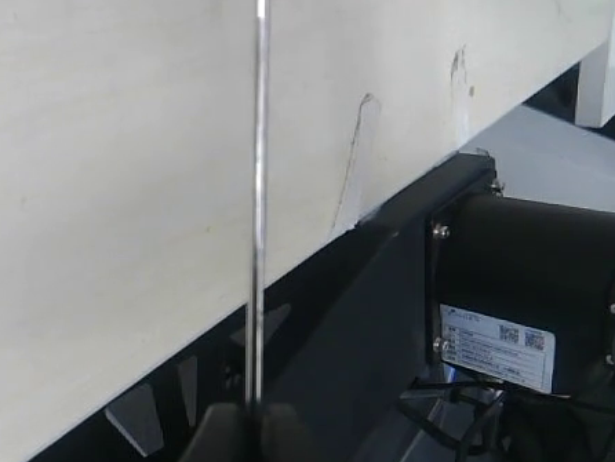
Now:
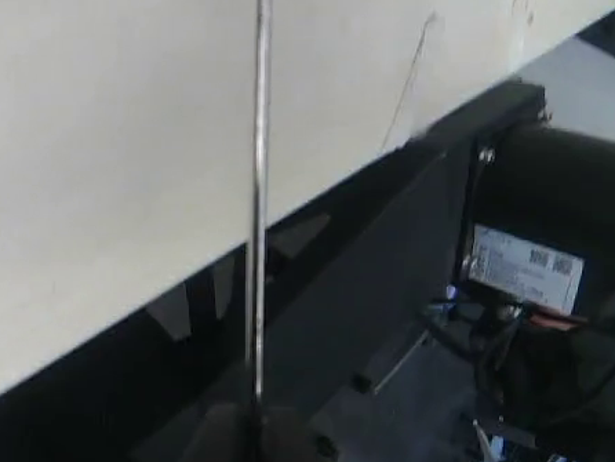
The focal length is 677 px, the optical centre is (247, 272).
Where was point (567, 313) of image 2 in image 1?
[547, 392]
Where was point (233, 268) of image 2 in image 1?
[197, 369]
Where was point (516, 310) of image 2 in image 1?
[497, 392]
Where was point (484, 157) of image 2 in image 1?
[439, 234]
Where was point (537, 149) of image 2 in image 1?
[492, 220]
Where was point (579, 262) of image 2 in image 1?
[550, 336]
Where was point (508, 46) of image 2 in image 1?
[452, 122]
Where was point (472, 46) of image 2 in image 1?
[413, 124]
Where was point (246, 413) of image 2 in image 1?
on the gripper
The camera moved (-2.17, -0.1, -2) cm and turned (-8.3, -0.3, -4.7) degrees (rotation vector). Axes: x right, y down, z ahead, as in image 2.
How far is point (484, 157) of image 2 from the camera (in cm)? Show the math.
Same point in image 1: (439, 234)
Lens distortion: small
Without the rotation = (439, 234) rotated by (8.3, 0.3, 4.7) degrees = (453, 151)
Parallax in x = 453 - 484 = -31 px
Pixels from centre = 453 - 247 = 206 px
Depth = (focal length · move right - pixels from centre · move ahead) / parallax = (677 · (-2.17) - 206 · (-2)) / (-31) = (-1469.09 - (-412)) / (-31) = -1057.09 / (-31) = 34.1 cm
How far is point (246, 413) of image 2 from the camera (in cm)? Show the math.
Same point in image 1: it moves with the camera, so can't triangulate
Depth ≈ 11.0 cm
